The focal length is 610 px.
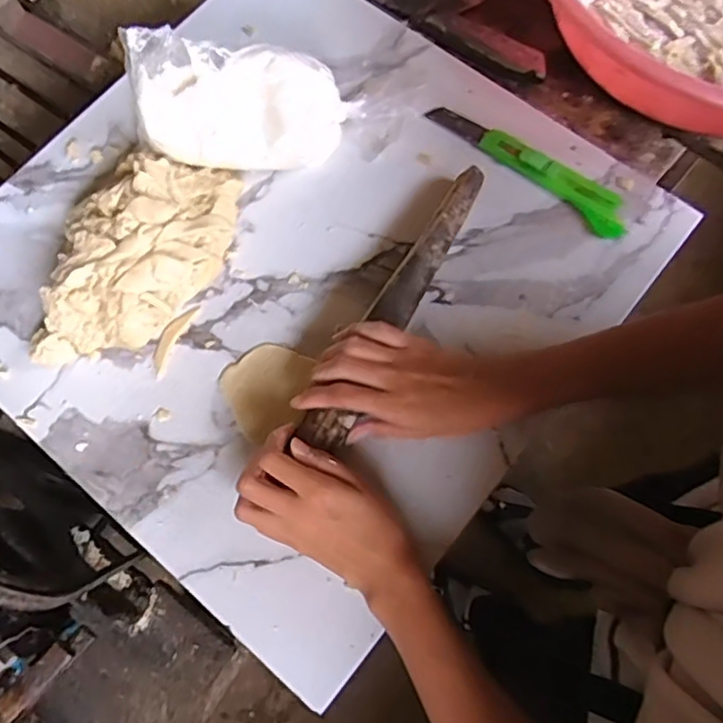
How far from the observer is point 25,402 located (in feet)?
1.609

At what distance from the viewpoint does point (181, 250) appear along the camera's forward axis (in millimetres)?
484

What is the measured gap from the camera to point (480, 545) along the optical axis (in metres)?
1.206

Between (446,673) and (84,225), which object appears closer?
(446,673)

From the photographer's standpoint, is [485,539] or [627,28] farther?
[485,539]

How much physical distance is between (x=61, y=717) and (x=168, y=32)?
0.653 metres

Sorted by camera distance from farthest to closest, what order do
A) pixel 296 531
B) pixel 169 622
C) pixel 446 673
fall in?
pixel 169 622
pixel 296 531
pixel 446 673

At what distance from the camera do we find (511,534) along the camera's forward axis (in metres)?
1.204

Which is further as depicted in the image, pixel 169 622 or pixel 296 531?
pixel 169 622

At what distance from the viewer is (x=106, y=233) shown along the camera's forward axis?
0.474 meters

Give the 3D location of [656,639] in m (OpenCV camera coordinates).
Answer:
(0.197, 0.186, 0.410)

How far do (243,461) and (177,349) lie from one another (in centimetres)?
10.8

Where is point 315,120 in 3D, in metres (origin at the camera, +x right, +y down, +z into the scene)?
(-0.039, -0.204, 0.518)

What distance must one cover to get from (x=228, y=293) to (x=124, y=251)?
0.087 m

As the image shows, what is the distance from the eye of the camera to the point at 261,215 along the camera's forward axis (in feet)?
1.734

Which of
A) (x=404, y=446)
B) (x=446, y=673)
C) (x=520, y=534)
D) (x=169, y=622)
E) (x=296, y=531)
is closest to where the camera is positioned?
(x=446, y=673)

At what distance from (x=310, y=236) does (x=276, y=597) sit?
29.2cm

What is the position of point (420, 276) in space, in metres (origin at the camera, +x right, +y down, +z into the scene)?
(0.045, -0.066, 0.474)

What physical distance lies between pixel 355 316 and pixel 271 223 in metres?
0.112

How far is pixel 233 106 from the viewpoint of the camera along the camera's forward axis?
0.482 m

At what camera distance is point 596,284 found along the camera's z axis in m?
0.503

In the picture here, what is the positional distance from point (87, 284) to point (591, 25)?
428 mm

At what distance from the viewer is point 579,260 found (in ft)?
1.676
